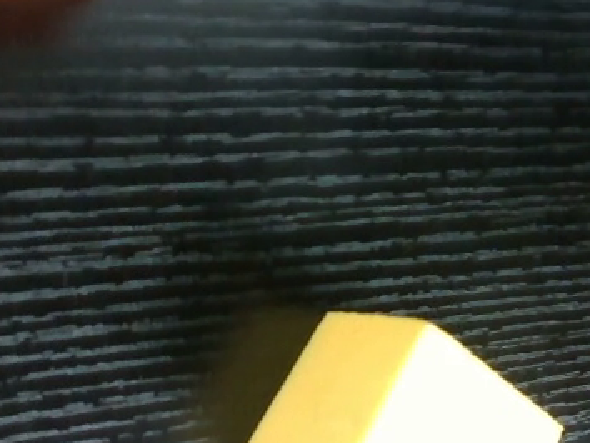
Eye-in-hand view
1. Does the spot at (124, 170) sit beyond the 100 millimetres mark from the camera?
yes
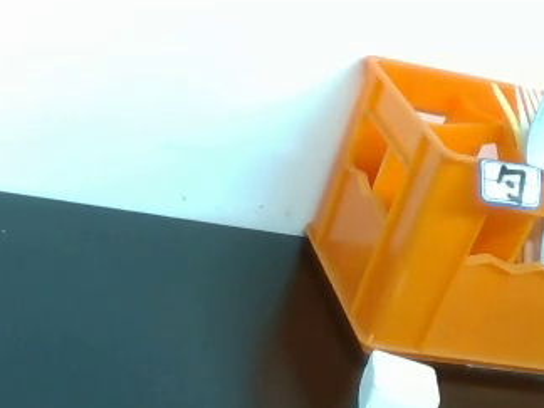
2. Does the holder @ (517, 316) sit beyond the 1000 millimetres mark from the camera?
no
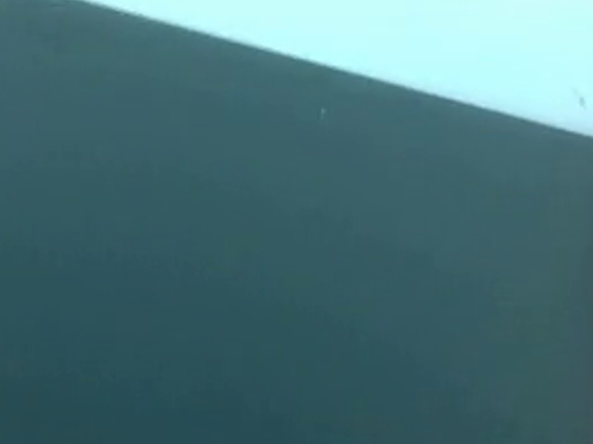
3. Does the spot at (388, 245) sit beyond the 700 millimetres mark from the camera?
no
